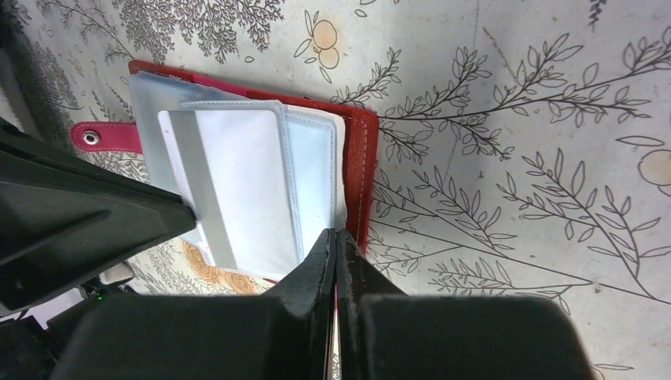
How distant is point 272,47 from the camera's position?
135 mm

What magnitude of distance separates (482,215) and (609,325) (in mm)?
51

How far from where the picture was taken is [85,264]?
0.15 m

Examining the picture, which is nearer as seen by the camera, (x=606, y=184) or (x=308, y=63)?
(x=606, y=184)

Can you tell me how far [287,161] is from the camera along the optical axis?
0.14 meters

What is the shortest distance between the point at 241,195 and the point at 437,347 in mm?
140

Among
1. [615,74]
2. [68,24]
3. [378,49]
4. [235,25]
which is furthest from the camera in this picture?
[68,24]

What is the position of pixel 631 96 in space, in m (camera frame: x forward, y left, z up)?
(0.082, -0.071, 0.023)

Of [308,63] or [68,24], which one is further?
[68,24]

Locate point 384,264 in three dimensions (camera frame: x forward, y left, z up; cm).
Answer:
(14.9, -2.0, -3.1)

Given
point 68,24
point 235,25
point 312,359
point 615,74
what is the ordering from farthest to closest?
point 68,24 > point 235,25 > point 615,74 > point 312,359

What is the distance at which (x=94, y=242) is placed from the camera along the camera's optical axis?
0.502ft

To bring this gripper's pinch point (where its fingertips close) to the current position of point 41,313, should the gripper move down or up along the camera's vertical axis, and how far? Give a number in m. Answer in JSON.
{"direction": "down", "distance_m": 0.116}

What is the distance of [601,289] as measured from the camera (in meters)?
0.10

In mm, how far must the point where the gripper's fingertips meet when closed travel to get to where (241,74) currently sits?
83

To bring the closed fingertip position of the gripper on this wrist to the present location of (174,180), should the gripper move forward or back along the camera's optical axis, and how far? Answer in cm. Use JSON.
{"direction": "forward", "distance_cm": 4.4}

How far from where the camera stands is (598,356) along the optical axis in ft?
0.37

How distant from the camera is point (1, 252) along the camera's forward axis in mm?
136

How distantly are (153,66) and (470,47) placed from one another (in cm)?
16.6

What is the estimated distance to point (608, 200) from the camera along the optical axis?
0.09m

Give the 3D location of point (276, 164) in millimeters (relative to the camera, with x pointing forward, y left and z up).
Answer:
(144, 26, 12)

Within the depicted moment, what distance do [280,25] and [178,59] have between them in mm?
72

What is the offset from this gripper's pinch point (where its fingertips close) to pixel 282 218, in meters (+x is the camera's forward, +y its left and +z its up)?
(0.007, 0.025, 0.007)

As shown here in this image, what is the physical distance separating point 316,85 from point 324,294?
0.08 meters

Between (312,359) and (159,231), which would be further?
(159,231)

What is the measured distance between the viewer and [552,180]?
0.324ft
